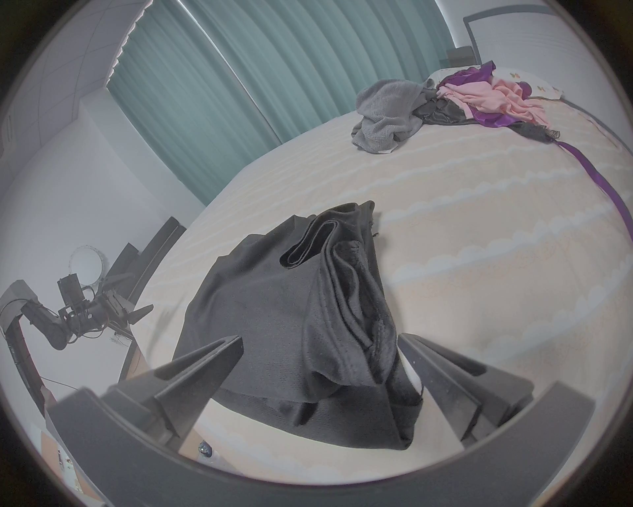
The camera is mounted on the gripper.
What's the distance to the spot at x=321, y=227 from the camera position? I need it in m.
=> 0.155 metres
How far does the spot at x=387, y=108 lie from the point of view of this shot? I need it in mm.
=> 255 millimetres
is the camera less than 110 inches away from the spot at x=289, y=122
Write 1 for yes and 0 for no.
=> 1
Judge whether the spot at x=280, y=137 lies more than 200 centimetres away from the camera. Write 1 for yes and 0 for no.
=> 0
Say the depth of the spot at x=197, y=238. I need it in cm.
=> 54.9 centimetres
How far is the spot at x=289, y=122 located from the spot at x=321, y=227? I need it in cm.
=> 163.4 centimetres
